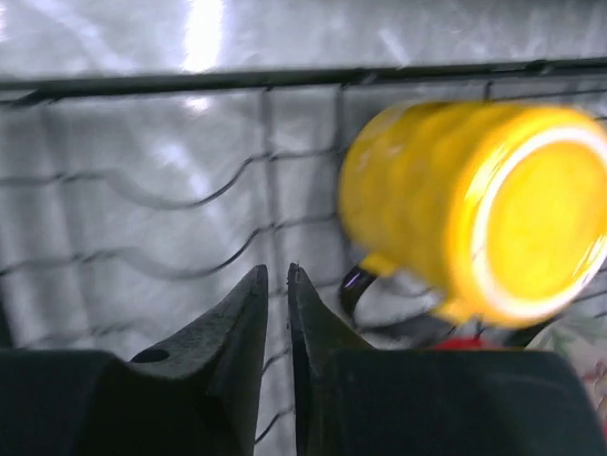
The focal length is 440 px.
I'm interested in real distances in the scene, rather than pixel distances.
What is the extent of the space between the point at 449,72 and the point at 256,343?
155 millimetres

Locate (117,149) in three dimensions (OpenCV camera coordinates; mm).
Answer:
(-87, -37, 202)

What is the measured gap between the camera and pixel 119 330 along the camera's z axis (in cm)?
22.0

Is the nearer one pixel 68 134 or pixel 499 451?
pixel 499 451

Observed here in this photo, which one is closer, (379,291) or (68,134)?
(68,134)

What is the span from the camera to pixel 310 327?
9.1 cm

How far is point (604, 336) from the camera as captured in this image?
27.5 cm

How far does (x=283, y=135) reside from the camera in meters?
0.228

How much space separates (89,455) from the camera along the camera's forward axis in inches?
1.22

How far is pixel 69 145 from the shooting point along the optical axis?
0.194 meters

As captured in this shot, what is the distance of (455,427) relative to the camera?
3.1cm

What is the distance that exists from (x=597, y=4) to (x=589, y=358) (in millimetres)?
224

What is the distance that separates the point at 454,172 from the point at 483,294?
0.144 feet

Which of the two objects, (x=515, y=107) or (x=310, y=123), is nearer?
(x=515, y=107)

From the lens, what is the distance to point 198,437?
0.058 metres

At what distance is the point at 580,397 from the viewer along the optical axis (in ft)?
0.107

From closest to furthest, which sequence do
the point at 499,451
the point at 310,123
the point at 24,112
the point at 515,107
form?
the point at 499,451
the point at 515,107
the point at 24,112
the point at 310,123

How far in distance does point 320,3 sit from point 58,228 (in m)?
0.170

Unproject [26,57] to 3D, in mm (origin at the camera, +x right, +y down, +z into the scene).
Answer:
(-120, -74, 182)

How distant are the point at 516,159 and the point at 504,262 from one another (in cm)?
3.6

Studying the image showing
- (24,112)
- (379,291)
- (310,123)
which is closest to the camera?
(24,112)

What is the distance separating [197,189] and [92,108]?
0.198 ft

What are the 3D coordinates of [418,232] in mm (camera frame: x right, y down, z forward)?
(43, 2, 164)
